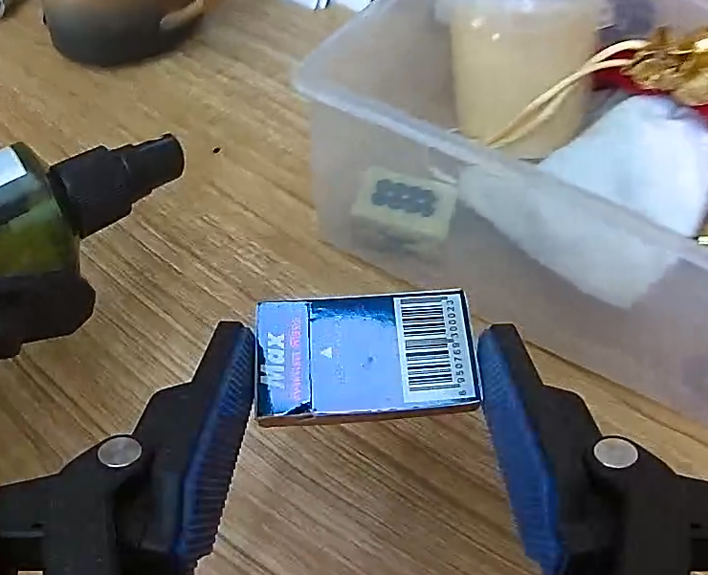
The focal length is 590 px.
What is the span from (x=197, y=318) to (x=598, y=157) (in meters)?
0.144

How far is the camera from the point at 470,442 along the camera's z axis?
176mm

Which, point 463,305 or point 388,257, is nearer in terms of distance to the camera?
point 463,305

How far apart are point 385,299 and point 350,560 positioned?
82 mm

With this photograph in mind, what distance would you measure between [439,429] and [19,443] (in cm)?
13.2

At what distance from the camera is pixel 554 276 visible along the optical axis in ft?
0.526

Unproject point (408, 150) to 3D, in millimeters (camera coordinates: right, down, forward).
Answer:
(14, -36, 152)

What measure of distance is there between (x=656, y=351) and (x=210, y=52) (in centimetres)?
24.2

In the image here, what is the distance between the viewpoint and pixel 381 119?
147 millimetres

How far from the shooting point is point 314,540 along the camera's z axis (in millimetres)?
157

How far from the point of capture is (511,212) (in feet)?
0.489

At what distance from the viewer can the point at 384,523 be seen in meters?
0.161

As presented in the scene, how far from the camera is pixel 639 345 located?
16.4 centimetres

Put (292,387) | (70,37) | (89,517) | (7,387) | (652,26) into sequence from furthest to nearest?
(70,37), (652,26), (7,387), (292,387), (89,517)

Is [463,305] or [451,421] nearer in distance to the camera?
[463,305]

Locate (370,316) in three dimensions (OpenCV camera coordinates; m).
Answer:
(0.003, 0.006, 0.120)

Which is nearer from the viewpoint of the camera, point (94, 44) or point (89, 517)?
point (89, 517)

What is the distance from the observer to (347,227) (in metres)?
0.199

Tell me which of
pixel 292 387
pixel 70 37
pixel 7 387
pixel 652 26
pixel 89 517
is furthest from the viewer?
pixel 70 37

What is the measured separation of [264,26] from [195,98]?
6.7cm

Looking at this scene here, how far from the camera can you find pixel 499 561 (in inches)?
6.10

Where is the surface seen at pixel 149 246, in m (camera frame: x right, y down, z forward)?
(-0.075, -0.014, 0.207)

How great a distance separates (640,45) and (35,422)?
0.792 ft
